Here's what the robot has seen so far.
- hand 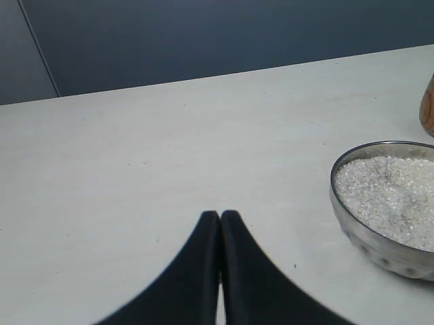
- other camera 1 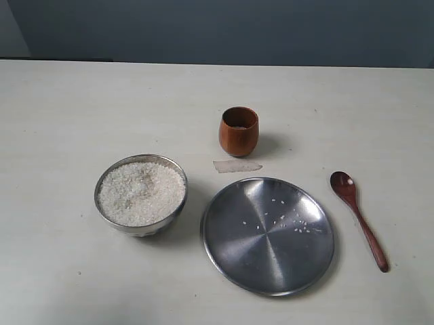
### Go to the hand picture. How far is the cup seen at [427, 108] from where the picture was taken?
approx. 47.4 cm

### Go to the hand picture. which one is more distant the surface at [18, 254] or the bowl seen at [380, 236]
the surface at [18, 254]

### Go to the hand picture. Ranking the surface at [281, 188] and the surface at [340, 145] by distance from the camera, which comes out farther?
the surface at [340, 145]

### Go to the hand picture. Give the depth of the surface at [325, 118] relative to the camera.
approx. 56.9 cm

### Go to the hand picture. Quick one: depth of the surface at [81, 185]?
approx. 47.3 cm

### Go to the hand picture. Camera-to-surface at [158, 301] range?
approx. 6.6 cm

